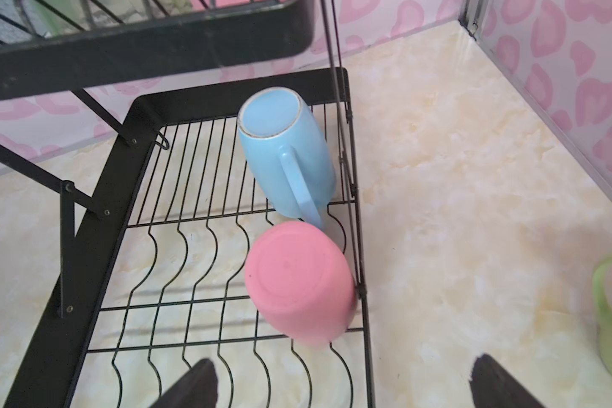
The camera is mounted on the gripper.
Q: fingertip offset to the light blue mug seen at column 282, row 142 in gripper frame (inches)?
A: 1.9 inches left; 1.3 inches up; 6.5 inches forward
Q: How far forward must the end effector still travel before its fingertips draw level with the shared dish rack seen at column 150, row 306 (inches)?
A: 6.2 inches
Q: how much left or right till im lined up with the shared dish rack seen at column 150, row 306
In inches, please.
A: 7.9 inches left
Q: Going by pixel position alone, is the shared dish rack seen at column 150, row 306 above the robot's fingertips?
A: yes
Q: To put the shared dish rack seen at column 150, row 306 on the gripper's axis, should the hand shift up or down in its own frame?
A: down
